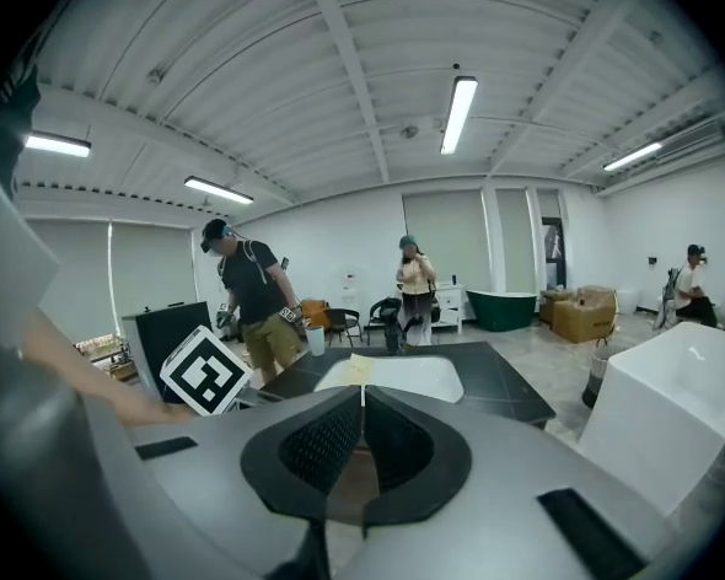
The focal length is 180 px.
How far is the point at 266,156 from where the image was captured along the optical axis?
211.6cm

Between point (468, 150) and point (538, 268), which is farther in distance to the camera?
point (538, 268)

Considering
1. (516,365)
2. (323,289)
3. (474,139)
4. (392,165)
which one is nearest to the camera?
(516,365)

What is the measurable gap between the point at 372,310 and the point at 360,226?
1.593 metres

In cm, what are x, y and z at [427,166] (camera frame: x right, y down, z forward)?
(112.8, -219.8, 284.2)

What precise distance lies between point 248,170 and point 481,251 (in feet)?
13.656

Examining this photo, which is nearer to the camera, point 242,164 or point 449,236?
point 242,164

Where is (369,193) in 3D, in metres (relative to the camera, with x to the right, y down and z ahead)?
(0.121, -1.841, 3.313)

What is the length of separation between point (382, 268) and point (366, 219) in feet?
3.208

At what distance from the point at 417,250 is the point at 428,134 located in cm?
166.1

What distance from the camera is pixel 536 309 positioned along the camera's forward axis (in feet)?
9.005

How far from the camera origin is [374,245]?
11.095 feet

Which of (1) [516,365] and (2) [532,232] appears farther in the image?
(2) [532,232]

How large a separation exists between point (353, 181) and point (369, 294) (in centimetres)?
214.0

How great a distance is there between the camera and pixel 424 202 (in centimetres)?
324.1

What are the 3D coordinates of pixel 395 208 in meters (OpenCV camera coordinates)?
(0.596, -1.519, 3.254)

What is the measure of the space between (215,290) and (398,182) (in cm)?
441.2

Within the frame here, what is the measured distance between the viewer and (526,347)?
1.863m

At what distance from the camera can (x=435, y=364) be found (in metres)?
0.622

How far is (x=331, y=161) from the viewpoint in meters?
2.533

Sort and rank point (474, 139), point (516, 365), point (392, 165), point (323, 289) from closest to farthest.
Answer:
point (516, 365)
point (474, 139)
point (392, 165)
point (323, 289)

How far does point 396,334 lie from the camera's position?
723mm

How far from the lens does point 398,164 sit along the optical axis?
276.3 centimetres
